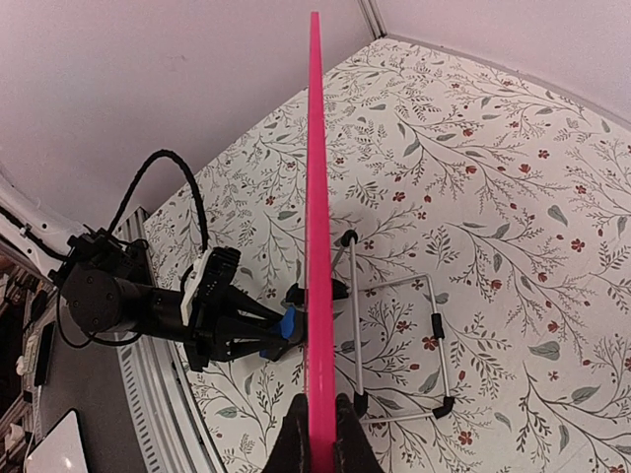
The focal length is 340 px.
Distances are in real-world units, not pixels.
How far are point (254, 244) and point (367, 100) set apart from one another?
332 mm

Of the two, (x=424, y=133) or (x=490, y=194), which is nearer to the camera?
(x=490, y=194)

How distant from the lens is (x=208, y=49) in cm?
59.7

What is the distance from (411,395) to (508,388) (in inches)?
3.77

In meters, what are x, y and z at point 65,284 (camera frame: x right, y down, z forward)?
(-0.238, 0.047, 0.254)

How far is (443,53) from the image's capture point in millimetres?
576

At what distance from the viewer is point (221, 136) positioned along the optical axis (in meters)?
0.726

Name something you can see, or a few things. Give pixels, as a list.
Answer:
- wire stand [393, 345]

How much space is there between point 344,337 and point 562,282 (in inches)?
9.72

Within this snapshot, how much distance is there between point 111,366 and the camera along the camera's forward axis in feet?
1.572

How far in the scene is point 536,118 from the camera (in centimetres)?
40.4

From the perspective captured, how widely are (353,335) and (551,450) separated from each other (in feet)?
0.795

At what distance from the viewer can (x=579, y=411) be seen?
0.703ft

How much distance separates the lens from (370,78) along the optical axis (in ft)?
2.028

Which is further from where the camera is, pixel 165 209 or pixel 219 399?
pixel 165 209

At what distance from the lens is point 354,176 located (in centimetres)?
48.6

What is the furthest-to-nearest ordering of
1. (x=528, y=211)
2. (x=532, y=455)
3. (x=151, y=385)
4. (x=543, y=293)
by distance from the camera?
(x=151, y=385)
(x=528, y=211)
(x=543, y=293)
(x=532, y=455)

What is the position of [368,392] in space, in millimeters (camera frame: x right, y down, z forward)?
(52, 161, 314)
